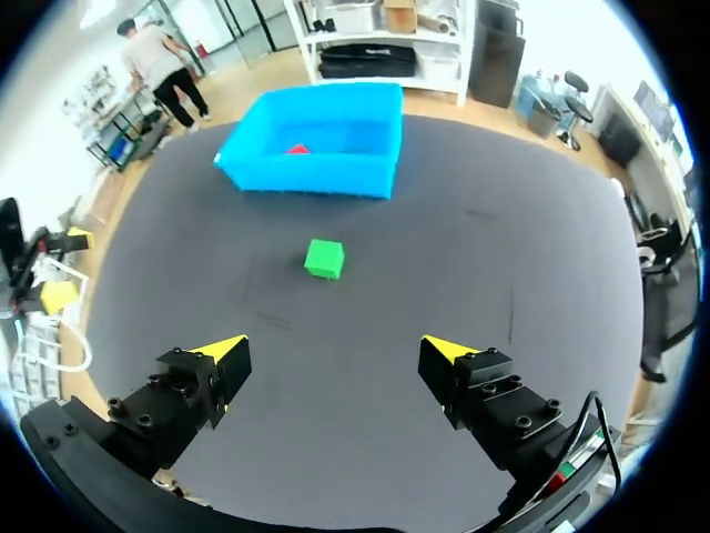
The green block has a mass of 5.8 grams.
What's the as-the-crow-flies distance from the point at (296,147) to point (372,250)? 0.173 metres or so.
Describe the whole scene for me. Two black grippers with yellow parts reach over a grey table holding a green block and a blue bin. Behind the table there is a room with a wooden-looking floor, white shelves and some office furniture. A person in a light top and dark trousers is at the upper left.
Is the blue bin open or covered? Open
Can you tell me whether the point at (296,147) or point (327,270) is closer to the camera? The nearer one is point (327,270).
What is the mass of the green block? The green block has a mass of 5.8 grams.
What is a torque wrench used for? A torque wrench is used to tighten a bolt or nut to a set torque.
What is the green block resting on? The grey table
